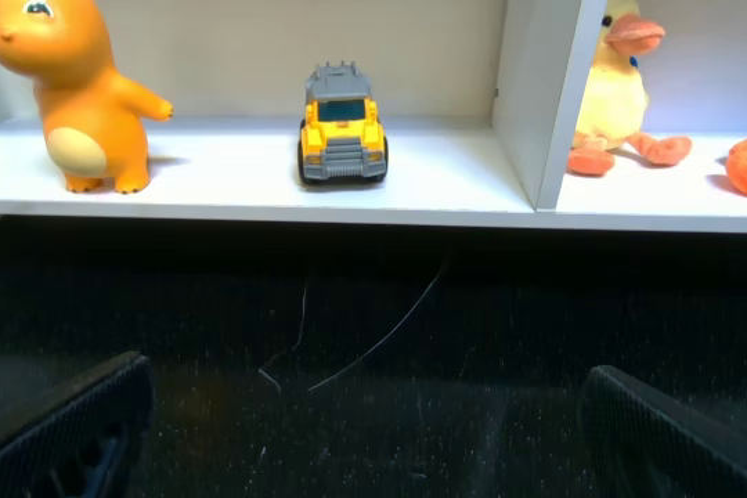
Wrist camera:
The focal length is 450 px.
Suppose a toss meant for the yellow toy truck at pixel (342, 145) hit the yellow plush duck at pixel (616, 97) instead. Did it go wide to the right or left of the target, as seen by the camera? Return JSON.
Answer: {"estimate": "right"}
Which of the yellow toy truck at pixel (342, 145) or the yellow plush duck at pixel (616, 97) does not have the other one to its right, from the camera's view? Return JSON.
Answer: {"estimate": "the yellow plush duck"}
